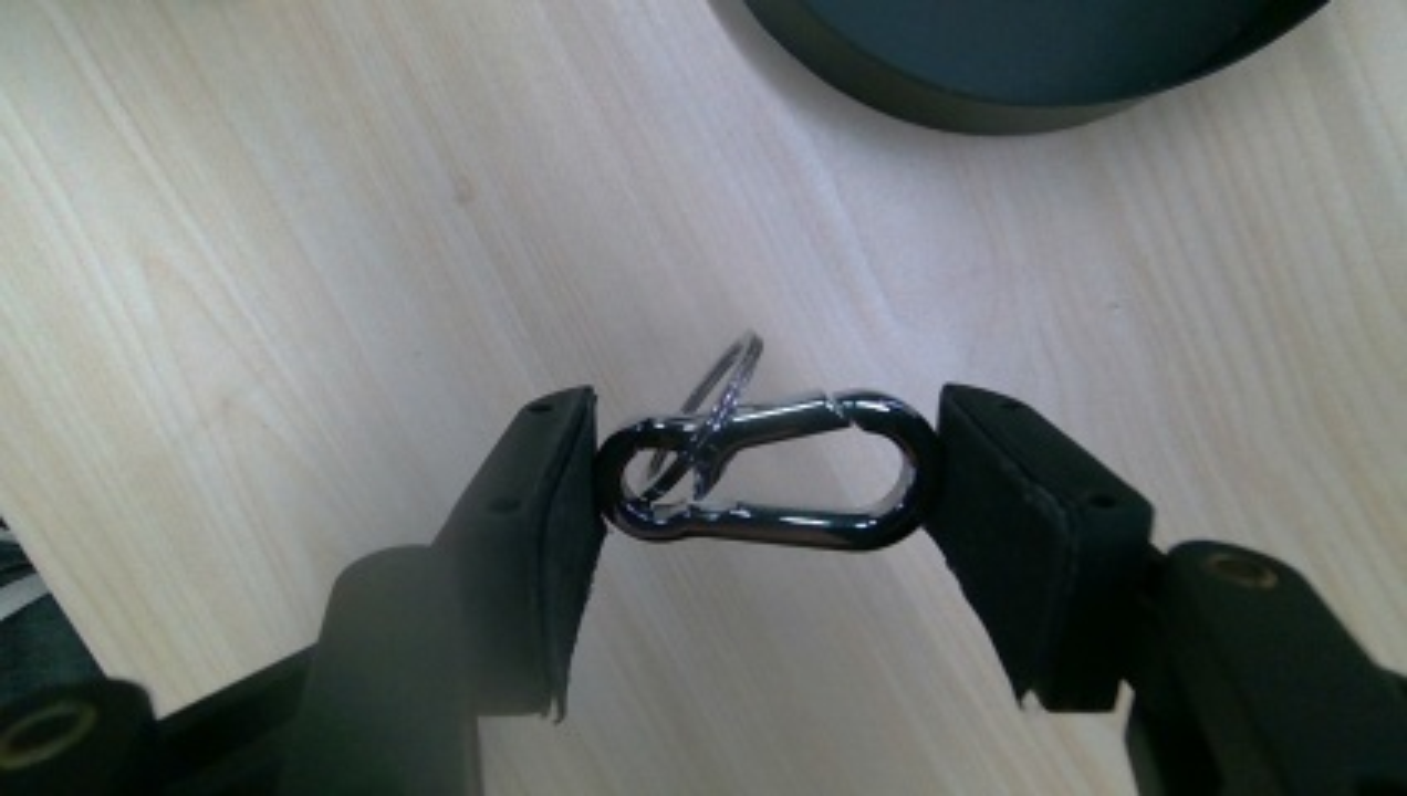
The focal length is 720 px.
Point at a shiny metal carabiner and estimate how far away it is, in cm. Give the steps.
Location: (658, 522)
Opposite edges: (768, 406), (768, 542)
Size in the image = 542 - 406 = 136 px
Actual size ≈ 1.8 cm
Depth = focal length × actual size / size in the image = 720 × 1.8 / 136 = 9.5 cm
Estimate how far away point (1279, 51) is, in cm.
16.9
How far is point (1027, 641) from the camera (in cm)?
7.6
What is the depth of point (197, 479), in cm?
18.6
